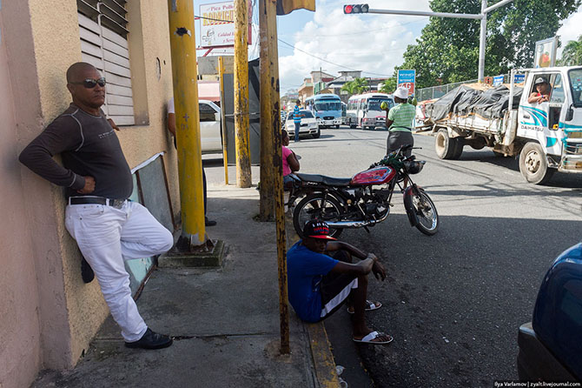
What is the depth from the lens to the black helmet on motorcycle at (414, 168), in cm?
566.0
